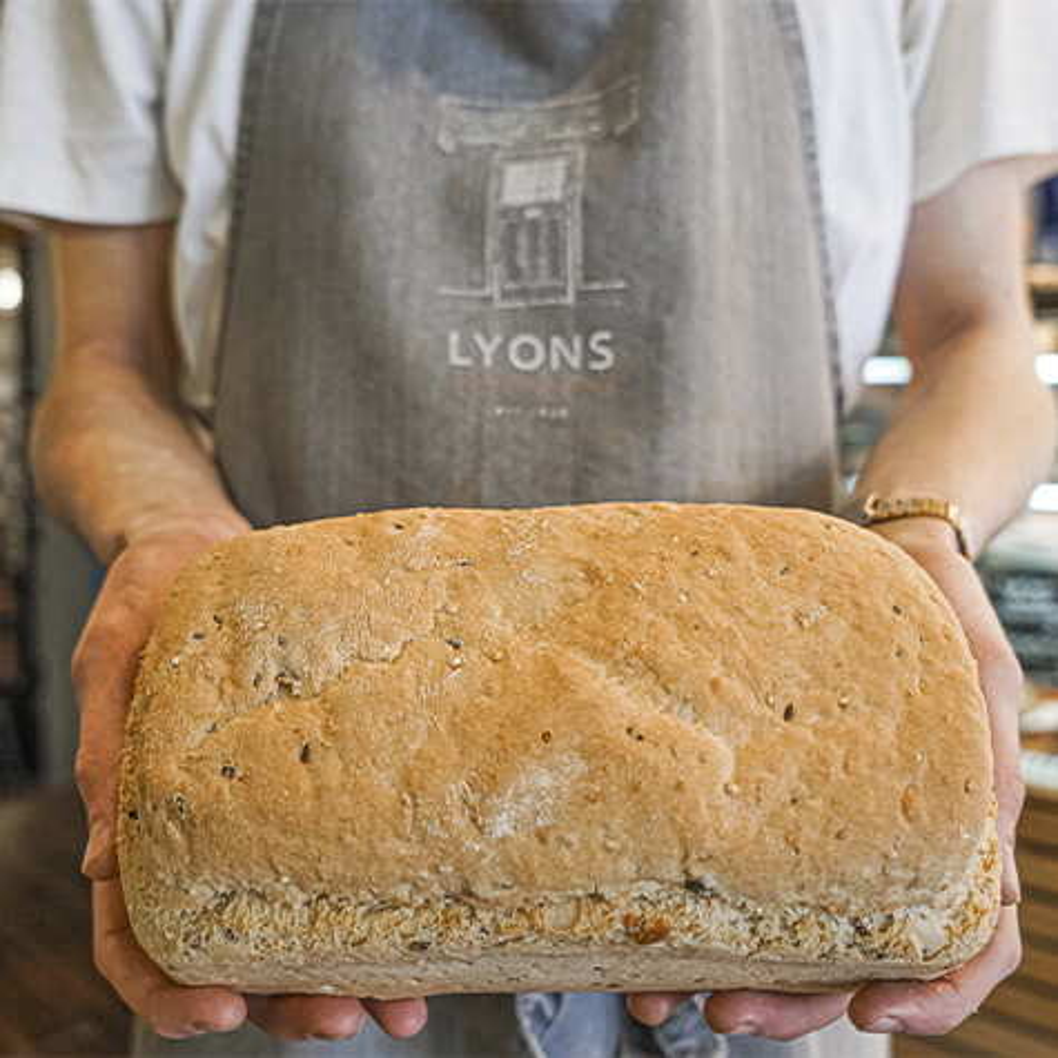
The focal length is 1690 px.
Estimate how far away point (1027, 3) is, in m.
0.66
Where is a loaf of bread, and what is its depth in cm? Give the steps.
Location: (560, 758)
Opposite edges: (125, 758), (987, 751)
Size in the image = sqrt((987 - 125)**2 + (758 - 751)**2) = 862 px
Real size ~ 25.0 cm
Depth = focal length * real size / size in the image = 1690 * 25.0 / 862 = 49.0 cm
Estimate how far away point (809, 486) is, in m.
0.65
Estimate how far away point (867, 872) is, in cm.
47.7
